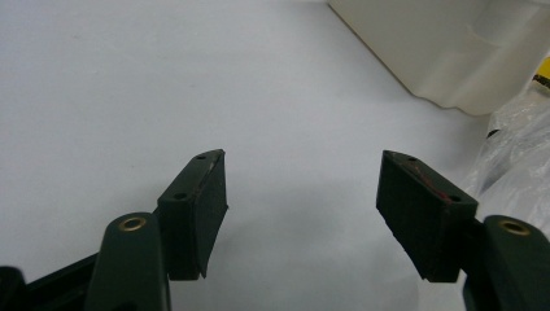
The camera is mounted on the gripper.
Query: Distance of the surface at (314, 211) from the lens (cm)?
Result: I'd estimate 12.7 centimeters.
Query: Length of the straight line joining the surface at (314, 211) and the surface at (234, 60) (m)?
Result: The distance is about 0.116 meters.
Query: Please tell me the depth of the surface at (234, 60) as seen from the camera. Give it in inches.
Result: 7.3 inches or so.
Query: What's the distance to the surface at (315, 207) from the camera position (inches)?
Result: 5.1 inches.
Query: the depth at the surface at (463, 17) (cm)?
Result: Maybe 15.2 centimeters.
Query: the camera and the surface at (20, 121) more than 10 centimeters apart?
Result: Yes
